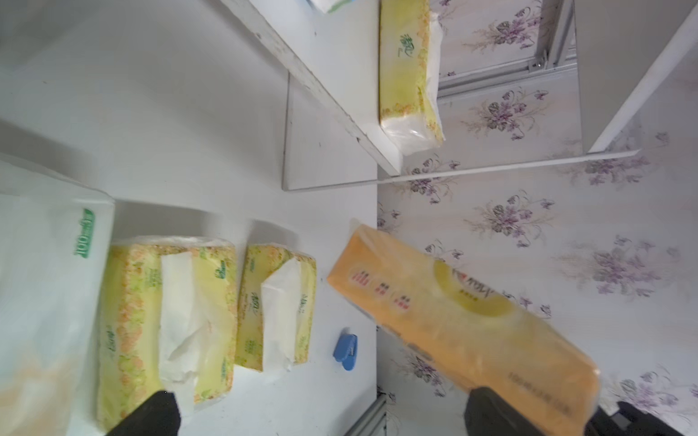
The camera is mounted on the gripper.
please estimate depth for the spot at 242,303
(in inches) Return JSON.
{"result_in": 13}
Measure how much further back the spot at 619,186 is relative to the spot at 421,176. (in inches) Return JSON.
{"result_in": 13}
Camera-to-spot at 31,129 range, in inches? Return JSON.
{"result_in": 7}
Which of the two, the spot at 329,376 or the spot at 53,189, is further from the camera? Return JSON.
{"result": "spot at 329,376"}
In this photo, does the spot at 146,127 lie less than 4 in from the point the shot was taken from? Return JSON.
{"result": false}
